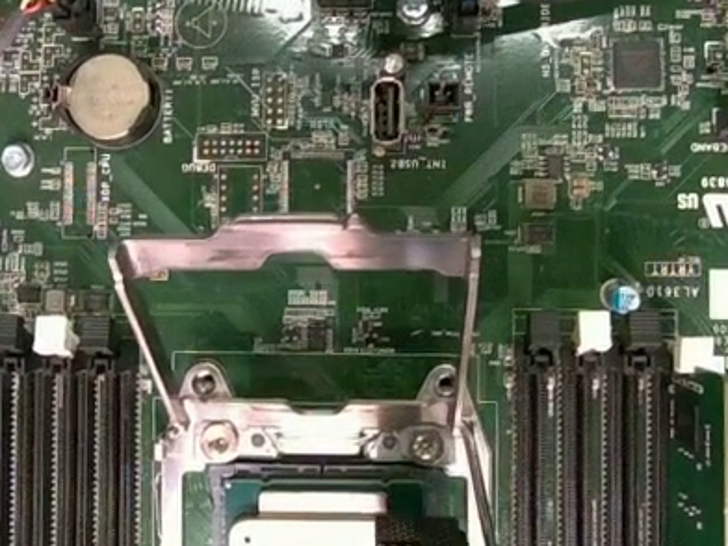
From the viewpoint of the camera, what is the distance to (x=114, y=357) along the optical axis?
0.162m

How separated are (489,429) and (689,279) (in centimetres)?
5.7

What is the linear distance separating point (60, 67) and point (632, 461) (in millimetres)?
161

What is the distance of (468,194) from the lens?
170 millimetres

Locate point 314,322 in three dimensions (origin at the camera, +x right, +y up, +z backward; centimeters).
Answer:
(-1.1, -1.1, -17.2)

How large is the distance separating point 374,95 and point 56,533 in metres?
0.125

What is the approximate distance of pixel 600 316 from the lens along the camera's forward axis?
0.151m

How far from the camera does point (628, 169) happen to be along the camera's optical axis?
16.8 cm

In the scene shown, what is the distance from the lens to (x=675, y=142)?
0.168 metres

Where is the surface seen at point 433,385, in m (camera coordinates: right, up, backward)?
(0.016, -0.025, -0.170)

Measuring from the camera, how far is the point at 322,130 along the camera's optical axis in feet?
0.562

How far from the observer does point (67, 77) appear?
168 mm

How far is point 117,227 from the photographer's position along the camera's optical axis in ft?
0.569

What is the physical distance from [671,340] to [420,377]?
0.055 metres
